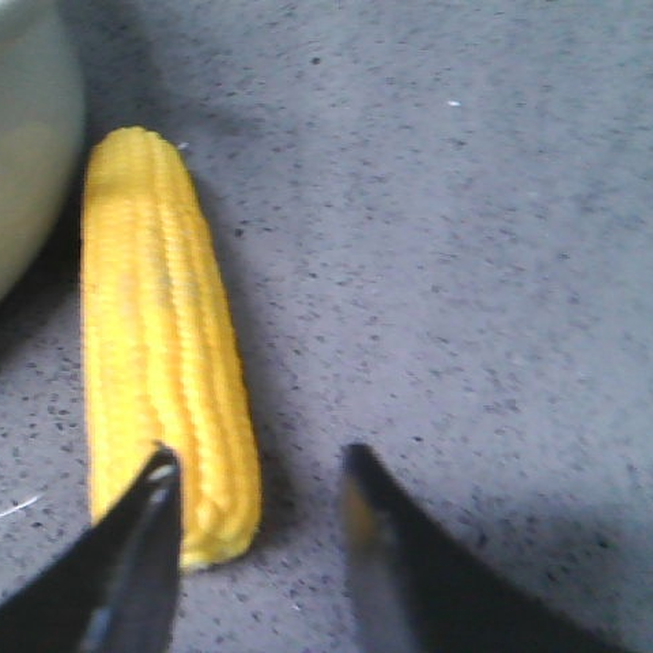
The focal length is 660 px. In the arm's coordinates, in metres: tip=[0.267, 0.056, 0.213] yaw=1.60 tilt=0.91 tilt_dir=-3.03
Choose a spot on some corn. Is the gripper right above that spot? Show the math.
Corn: pixel (159, 340)
Spot straight below the gripper: (301, 589)
Gap right in the image ~ -0.034 m
Gap up in the image ~ 0.060 m
Image right, in the arm's axes = (cos(yaw), sin(yaw)) = (cos(1.60), sin(1.60)) = (-0.029, 1.000)
Image up, in the arm's axes = (-sin(yaw), cos(yaw)) = (-1.000, -0.029)
Move = gap right * image right + gap up * image up = -0.034 * (-0.029, 1.000) + 0.060 * (-1.000, -0.029) = (-0.059, -0.036) m
Goal = tip + move = (0.267, 0.056) + (-0.059, -0.036) = (0.208, 0.020) m
Distance to move = sqrt((-0.059)**2 + (-0.036)**2) = 0.069 m
Lined up (within 0.02 m)? 0.069 >= 0.02, so no
